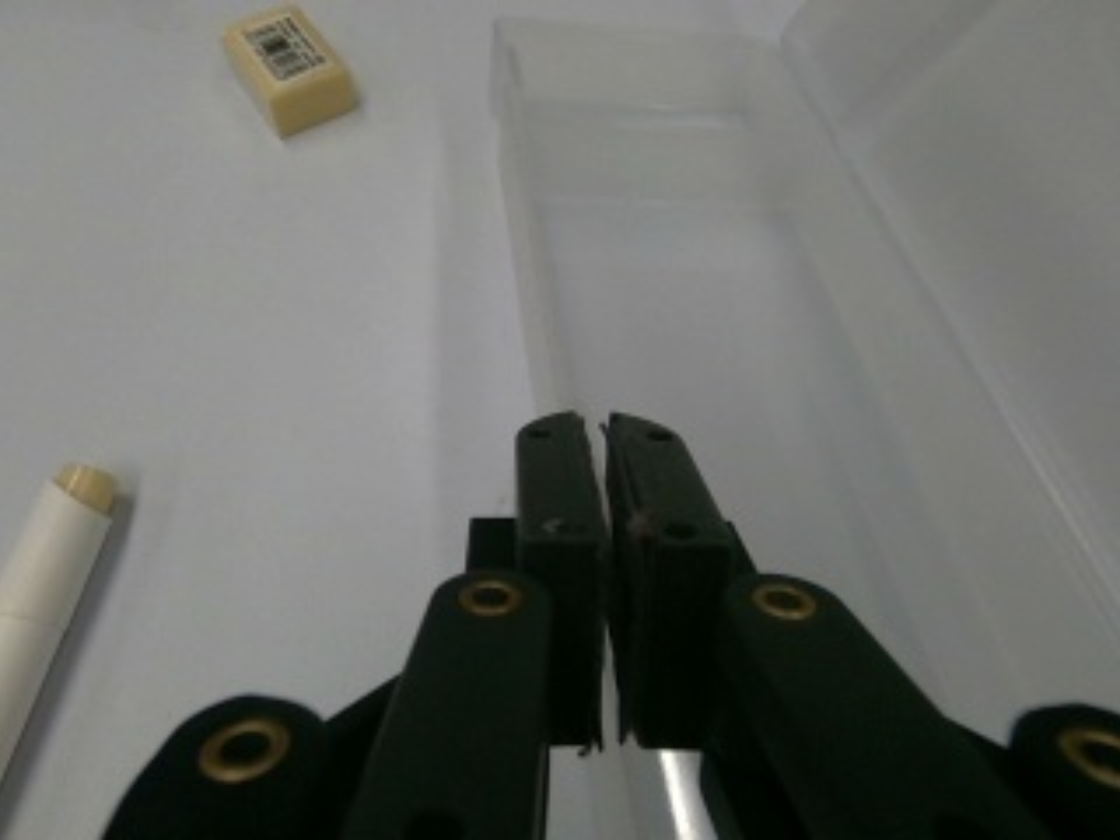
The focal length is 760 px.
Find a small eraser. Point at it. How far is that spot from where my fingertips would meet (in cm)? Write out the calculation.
Where the fingertips would meet: pixel (577, 464), depth ≈ 11.2 cm
Small eraser: pixel (292, 75), depth ≈ 18.6 cm
Forward = object depth − fingertip depth = 18.6 − 11.2 = 7.4 cm
Right of the fingertips ≈ -6.4 cm
Down from the fingertips ≈ -9.1 cm
Total distance = √(forward² + right² + down²) = √(7.4² + (-6.4)² + (-9.1)²) = 13.4 cm
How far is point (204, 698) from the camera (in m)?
0.127
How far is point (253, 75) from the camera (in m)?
0.188
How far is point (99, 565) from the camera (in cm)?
13.8
